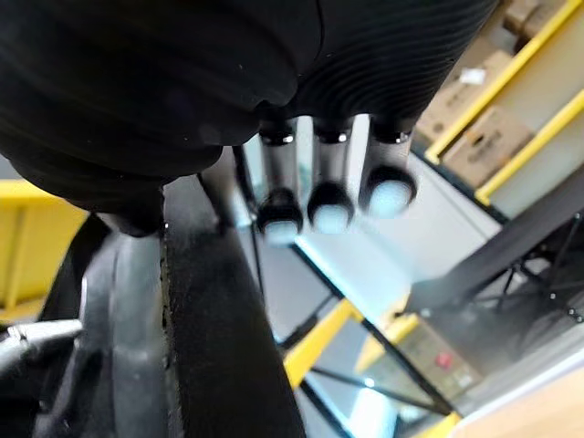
Give me the depth of pixel (226, 236). (in cm)
13.3
Give me the depth of pixel (97, 57). (in cm)
4.1
Give me the depth of pixel (267, 166). (in cm)
10.1
